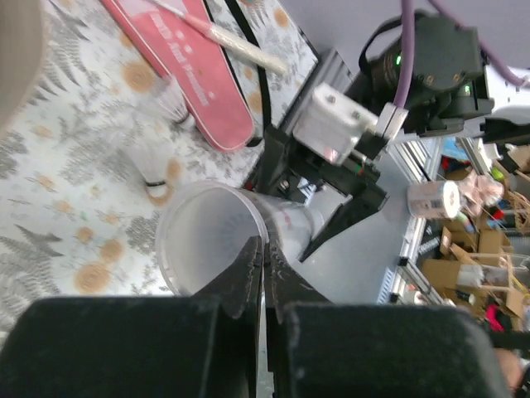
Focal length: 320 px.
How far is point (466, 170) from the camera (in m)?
3.088
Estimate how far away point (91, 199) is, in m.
0.417
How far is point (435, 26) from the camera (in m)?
0.235
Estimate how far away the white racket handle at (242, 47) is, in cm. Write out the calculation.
True size ≈ 16.3 cm
Edges: (208, 29), (286, 71)
Apparent size = √((286 - 208)² + (71 - 29)²) = 89 px
Depth = focal length · true size / apparent size = 320 · 16.3 / 89 = 58.6 cm
